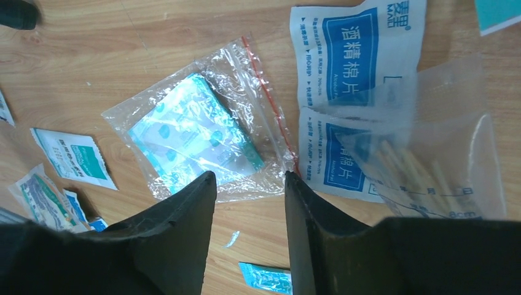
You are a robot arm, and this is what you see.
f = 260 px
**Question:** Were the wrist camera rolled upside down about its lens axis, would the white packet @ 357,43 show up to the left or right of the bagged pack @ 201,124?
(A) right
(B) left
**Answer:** (B)

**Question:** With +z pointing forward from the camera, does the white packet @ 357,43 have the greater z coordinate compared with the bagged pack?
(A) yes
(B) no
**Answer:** (B)

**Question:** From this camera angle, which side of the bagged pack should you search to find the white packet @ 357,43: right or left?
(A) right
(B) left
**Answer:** (A)

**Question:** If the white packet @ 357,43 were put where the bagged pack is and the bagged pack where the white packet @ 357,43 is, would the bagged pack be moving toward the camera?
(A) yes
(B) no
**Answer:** (A)

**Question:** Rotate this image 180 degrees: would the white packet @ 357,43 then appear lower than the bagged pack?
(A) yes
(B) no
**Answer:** (A)

